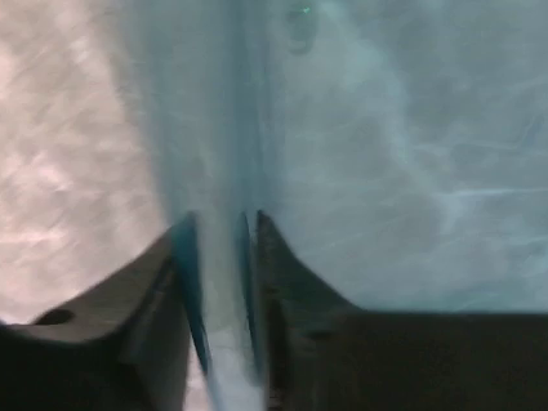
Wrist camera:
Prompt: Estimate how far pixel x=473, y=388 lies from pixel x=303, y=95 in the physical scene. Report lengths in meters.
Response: Roughly 0.15 m

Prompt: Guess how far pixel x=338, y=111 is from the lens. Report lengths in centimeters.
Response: Roughly 18 cm

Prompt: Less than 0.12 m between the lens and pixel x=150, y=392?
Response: Yep

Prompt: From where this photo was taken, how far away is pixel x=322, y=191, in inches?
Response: Roughly 8 in

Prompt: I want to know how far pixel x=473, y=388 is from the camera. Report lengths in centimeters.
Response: Roughly 3 cm

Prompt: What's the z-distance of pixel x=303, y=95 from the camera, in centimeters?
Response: Roughly 18 cm

